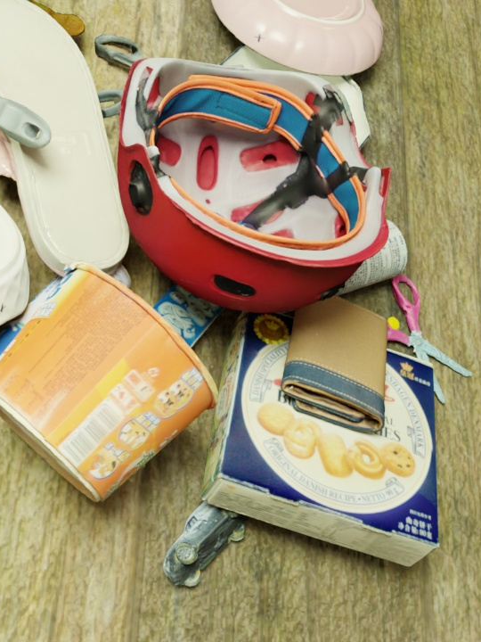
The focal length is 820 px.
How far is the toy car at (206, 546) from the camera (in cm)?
64.4
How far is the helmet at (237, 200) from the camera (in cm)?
64.8
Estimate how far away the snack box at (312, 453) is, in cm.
67.6
